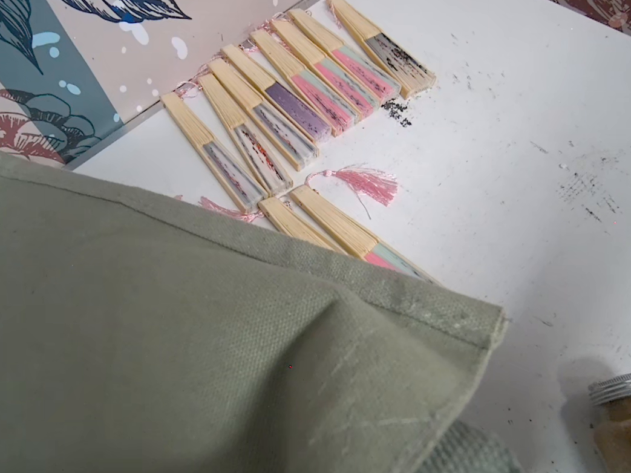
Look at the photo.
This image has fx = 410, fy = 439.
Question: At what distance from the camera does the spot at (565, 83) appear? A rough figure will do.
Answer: 51 cm.

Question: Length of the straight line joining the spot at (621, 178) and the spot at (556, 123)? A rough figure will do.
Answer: 9 cm.

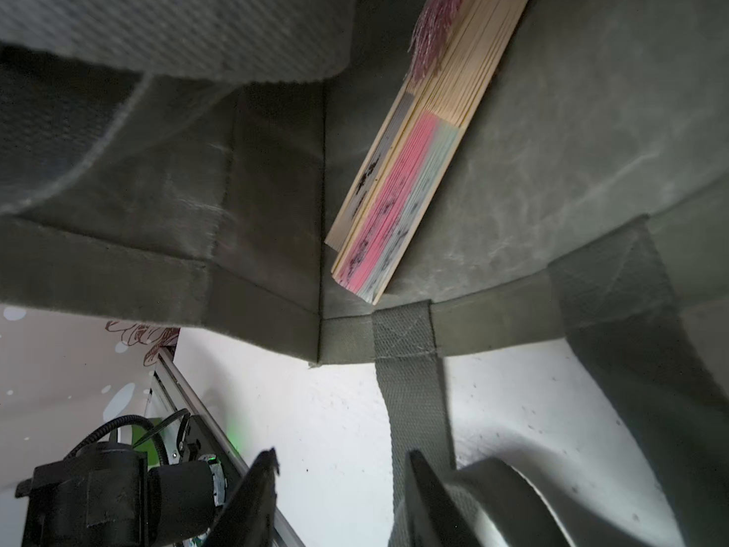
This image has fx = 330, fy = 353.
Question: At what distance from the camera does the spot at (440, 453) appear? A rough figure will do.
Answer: 18 cm.

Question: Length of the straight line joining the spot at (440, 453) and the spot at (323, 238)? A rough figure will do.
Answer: 15 cm.

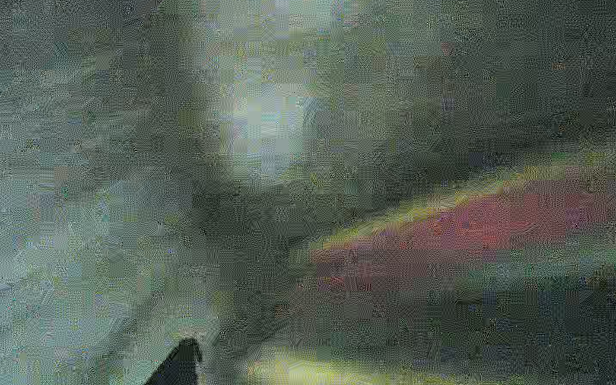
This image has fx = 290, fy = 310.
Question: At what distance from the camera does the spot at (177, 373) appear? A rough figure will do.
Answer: 8 cm.

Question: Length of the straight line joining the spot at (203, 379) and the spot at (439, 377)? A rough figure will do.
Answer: 10 cm.

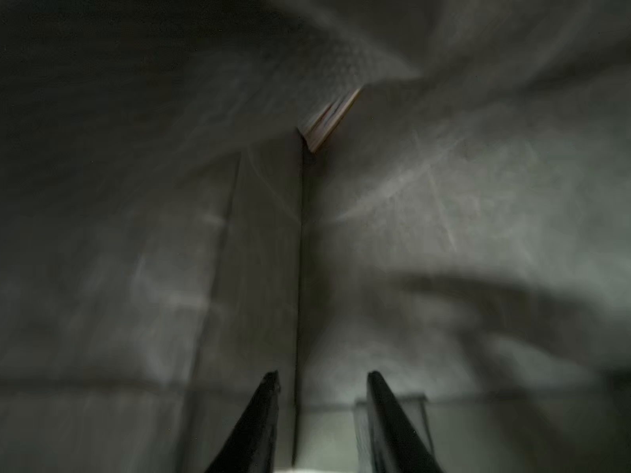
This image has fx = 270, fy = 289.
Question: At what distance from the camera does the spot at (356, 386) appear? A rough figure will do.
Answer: 16 cm.

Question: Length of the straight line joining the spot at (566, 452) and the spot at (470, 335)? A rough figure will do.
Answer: 4 cm.

